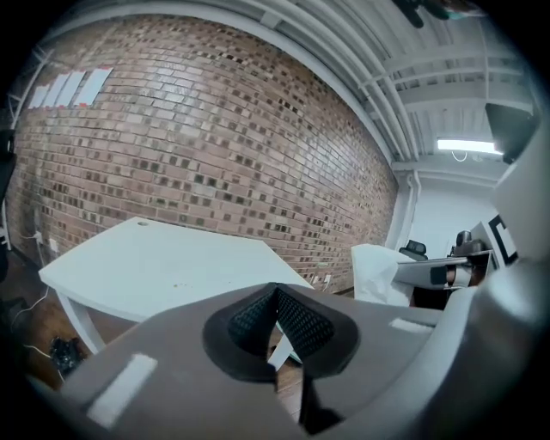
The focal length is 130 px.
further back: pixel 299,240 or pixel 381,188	Pixel 381,188
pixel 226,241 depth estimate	25.9 inches
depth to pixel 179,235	20.8 inches
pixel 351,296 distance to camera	67.5 inches
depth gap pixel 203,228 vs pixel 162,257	15.3 inches
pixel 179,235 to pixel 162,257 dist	9.1 inches
